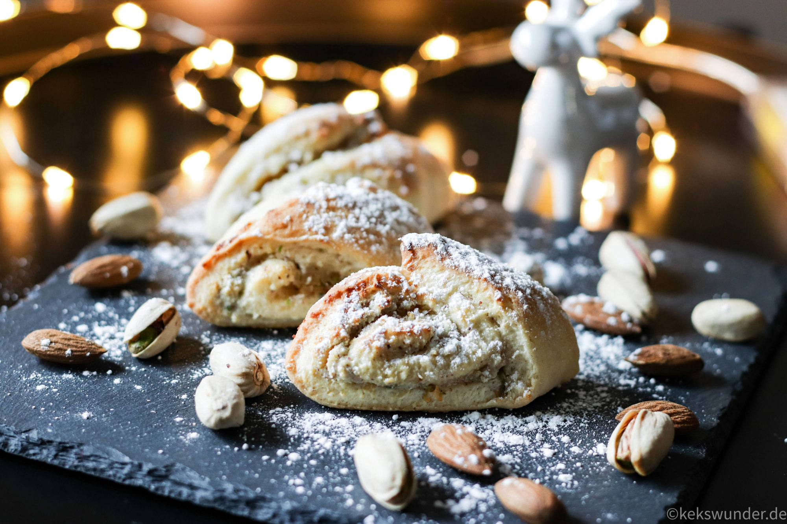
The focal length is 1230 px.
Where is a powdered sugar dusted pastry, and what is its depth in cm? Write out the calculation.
Location: (433, 335)
Endpoints: (291, 344), (569, 326)
Apparent size = sqrt((569 - 291)^2 + (344 - 326)^2) = 279 px
Physical size ≈ 7.0 cm
Distance = focal length * physical size / apparent size = 1230 * 7.0 / 279 = 30.9 cm
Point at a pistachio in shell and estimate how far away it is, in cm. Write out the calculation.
Location: (640, 441)
Endpoints: (614, 466), (668, 414)
Apparent size = sqrt((668 - 614)^2 + (466 - 414)^2) = 75 px
Physical size ≈ 1.8 cm
Distance = focal length * physical size / apparent size = 1230 * 1.8 / 75 = 29.5 cm
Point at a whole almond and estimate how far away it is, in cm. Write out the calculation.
Location: (61, 347)
Endpoints: (22, 341), (104, 352)
Apparent size = sqrt((104 - 22)^2 + (352 - 341)^2) = 83 px
Physical size ≈ 2.2 cm
Distance = focal length * physical size / apparent size = 1230 * 2.2 / 83 = 32.6 cm
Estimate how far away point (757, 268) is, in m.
0.40
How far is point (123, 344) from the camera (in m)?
0.34
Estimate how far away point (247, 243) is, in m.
0.34
